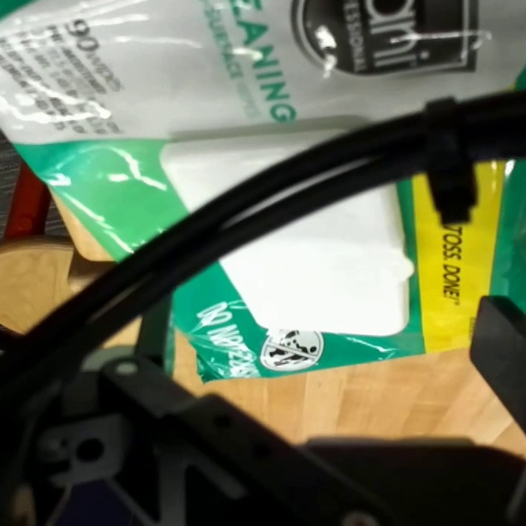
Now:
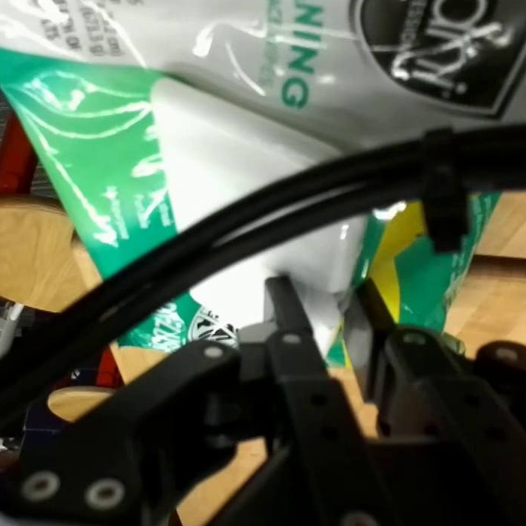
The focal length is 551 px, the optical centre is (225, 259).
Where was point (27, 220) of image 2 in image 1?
[43, 259]
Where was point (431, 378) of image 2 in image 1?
on the gripper
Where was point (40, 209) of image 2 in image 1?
[55, 248]
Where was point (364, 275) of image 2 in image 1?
moved
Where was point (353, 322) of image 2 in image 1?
moved
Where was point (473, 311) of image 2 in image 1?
hidden
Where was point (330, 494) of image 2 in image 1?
on the gripper
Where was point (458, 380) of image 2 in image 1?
on the gripper
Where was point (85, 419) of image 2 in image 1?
on the gripper
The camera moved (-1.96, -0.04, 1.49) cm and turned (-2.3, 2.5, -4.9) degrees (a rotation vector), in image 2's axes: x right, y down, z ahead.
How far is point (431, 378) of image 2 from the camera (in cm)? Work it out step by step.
In image 1: it moves with the camera, so can't triangulate
Depth ≈ 10.8 cm
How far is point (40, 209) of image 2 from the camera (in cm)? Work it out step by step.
In image 1: (55, 248)
Lens distortion: small
Corrected for the turn = (55, 248) rotated by (2.3, -2.5, 4.9) degrees = (30, 210)
Disparity in x = 30 − 40 = -10 px
Pixels from centre = 30 − 225 = -195 px
Depth = (focal length × move right − pixels from centre × move ahead) / disparity = (551 × (-1.96) − (-195) × 1.49) / (-10) = (-1079.96 − (-290.55)) / (-10) = -789.41 / (-10) = 78.9 cm
